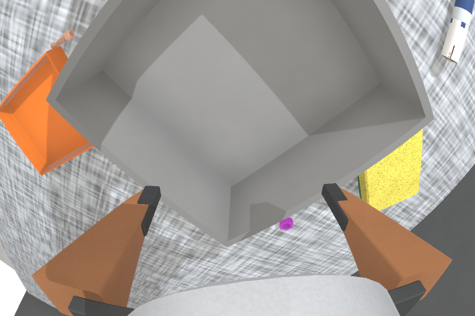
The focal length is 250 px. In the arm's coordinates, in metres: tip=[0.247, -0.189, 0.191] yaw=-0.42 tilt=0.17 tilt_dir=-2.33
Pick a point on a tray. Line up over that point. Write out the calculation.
Tray: at (40, 118)
Spot straight below the gripper: (242, 110)
Offset right in the image ≈ -0.233 m
Offset up in the image ≈ -0.010 m
Image right, in the arm's axes = (cos(yaw), sin(yaw)) = (cos(-0.42), sin(-0.42)) = (0.913, -0.408)
Image up, in the arm's axes = (-sin(yaw), cos(yaw)) = (0.408, 0.913)
Move = offset right × image right + offset up × image up = -0.233 × (0.913, -0.408) + (-0.010) × (0.408, 0.913) = (-0.217, 0.086) m
Goal = tip + move = (0.247, -0.189) + (-0.217, 0.086) = (0.030, -0.103) m
Distance to move = √((-0.217)² + 0.086²) = 0.233 m
Lined up before moving (within 0.02 m)? 0.233 ≥ 0.02, so no
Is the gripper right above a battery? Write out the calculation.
Battery: at (458, 28)
Spot straight below the gripper: (242, 110)
Offset right in the image ≈ 0.207 m
Offset up in the image ≈ 0.106 m
Image right, in the arm's axes = (cos(yaw), sin(yaw)) = (cos(-0.42), sin(-0.42)) = (0.913, -0.408)
Image up, in the arm's axes = (-sin(yaw), cos(yaw)) = (0.408, 0.913)
Move = offset right × image right + offset up × image up = 0.207 × (0.913, -0.408) + 0.106 × (0.408, 0.913) = (0.232, 0.012) m
Goal = tip + move = (0.247, -0.189) + (0.232, 0.012) = (0.479, -0.177) m
Distance to move = √(0.232² + 0.012²) = 0.232 m
Lined up (within 0.02 m)? 0.232 ≥ 0.02, so no
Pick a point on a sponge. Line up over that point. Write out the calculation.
Sponge: at (393, 176)
Spot straight below the gripper: (242, 110)
Offset right in the image ≈ 0.160 m
Offset up in the image ≈ -0.052 m
Image right, in the arm's axes = (cos(yaw), sin(yaw)) = (cos(-0.42), sin(-0.42)) = (0.913, -0.408)
Image up, in the arm's axes = (-sin(yaw), cos(yaw)) = (0.408, 0.913)
Move = offset right × image right + offset up × image up = 0.160 × (0.913, -0.408) + (-0.052) × (0.408, 0.913) = (0.125, -0.113) m
Goal = tip + move = (0.247, -0.189) + (0.125, -0.113) = (0.372, -0.302) m
Distance to move = √(0.125² + (-0.113)²) = 0.169 m
Lined up before moving (within 0.02 m)? 0.169 ≥ 0.02, so no
